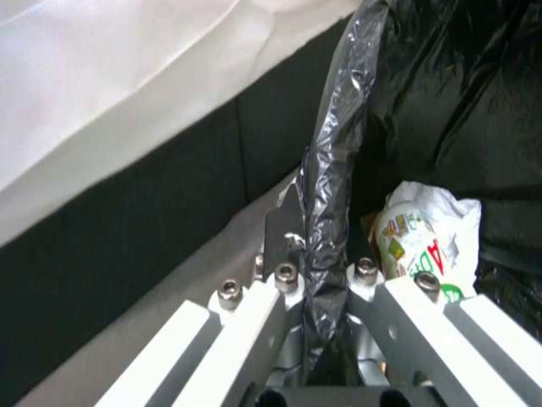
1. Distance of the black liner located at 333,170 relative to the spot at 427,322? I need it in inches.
1.9
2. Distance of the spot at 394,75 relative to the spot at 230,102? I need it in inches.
4.1
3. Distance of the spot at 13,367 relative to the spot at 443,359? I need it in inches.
8.5
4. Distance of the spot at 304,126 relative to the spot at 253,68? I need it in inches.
3.1
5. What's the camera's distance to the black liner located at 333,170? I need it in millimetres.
100
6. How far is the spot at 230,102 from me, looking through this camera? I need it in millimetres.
189
